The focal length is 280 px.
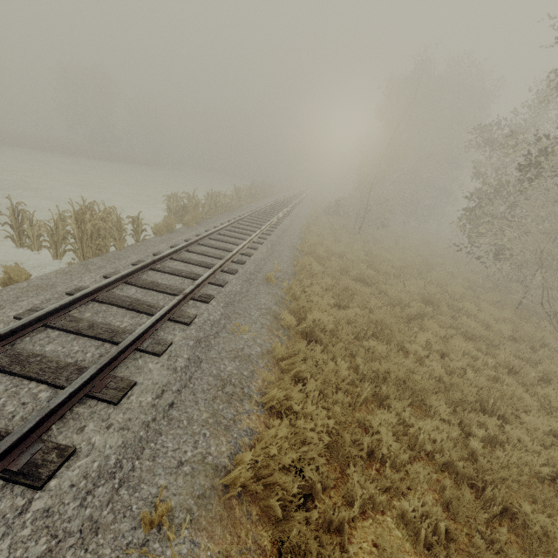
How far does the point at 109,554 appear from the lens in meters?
2.30

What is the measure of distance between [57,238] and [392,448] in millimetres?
9807

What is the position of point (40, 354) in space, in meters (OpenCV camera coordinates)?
(-3.29, 1.04, 3.85)

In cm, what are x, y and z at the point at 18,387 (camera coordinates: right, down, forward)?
(-315, 131, 338)

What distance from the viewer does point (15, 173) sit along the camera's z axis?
19812mm

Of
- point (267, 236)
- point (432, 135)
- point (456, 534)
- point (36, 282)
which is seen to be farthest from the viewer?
point (432, 135)

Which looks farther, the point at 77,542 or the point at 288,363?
the point at 288,363

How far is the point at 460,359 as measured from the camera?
7.19 meters

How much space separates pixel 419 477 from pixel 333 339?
2825 mm

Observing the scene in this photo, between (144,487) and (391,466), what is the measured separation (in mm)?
3387

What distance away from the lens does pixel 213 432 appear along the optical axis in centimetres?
351

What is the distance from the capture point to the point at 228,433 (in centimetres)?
358

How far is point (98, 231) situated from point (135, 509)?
831cm

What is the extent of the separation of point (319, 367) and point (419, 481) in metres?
2.44

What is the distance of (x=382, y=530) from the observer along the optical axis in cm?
305

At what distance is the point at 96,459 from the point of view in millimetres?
2826

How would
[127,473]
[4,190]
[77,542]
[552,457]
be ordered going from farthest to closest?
[4,190] → [552,457] → [127,473] → [77,542]

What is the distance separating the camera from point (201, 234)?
1120cm

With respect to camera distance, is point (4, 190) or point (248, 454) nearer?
point (248, 454)

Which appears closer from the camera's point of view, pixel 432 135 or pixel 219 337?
pixel 219 337

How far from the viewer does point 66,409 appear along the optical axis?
3158 mm

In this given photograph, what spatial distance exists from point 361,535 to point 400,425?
163cm
